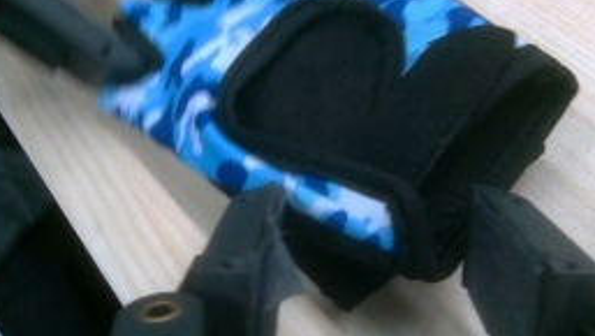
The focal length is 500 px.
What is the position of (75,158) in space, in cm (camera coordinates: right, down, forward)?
(-6.6, -0.3, 15.3)

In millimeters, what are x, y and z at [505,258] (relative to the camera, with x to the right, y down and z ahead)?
(33, 14, 76)

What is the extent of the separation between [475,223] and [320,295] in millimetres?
48

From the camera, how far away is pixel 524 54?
0.099m

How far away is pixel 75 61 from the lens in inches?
5.65

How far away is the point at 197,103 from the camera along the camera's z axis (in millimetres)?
125

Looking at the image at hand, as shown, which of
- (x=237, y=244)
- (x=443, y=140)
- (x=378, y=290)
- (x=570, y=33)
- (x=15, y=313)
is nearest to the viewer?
(x=237, y=244)

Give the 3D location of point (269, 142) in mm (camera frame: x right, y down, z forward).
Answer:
(-5, -5, 99)

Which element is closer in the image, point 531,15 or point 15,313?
point 531,15

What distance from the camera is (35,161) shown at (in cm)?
15.4

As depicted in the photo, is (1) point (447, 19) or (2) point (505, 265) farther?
(1) point (447, 19)

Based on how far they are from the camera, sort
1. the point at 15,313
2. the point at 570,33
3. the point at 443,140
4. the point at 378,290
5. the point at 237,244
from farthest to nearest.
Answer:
the point at 15,313, the point at 570,33, the point at 378,290, the point at 443,140, the point at 237,244

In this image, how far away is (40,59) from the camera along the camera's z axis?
144mm

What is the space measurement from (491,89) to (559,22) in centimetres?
7.2

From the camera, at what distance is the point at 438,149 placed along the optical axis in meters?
0.092

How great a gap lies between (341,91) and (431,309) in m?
0.055

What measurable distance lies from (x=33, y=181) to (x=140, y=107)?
0.150m

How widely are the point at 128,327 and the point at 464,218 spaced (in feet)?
0.200

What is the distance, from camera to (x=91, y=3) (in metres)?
0.186

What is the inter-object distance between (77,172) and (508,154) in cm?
11.8

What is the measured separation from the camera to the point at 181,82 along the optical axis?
13.2 centimetres

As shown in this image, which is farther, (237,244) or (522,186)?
(522,186)

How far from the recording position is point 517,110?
98 mm
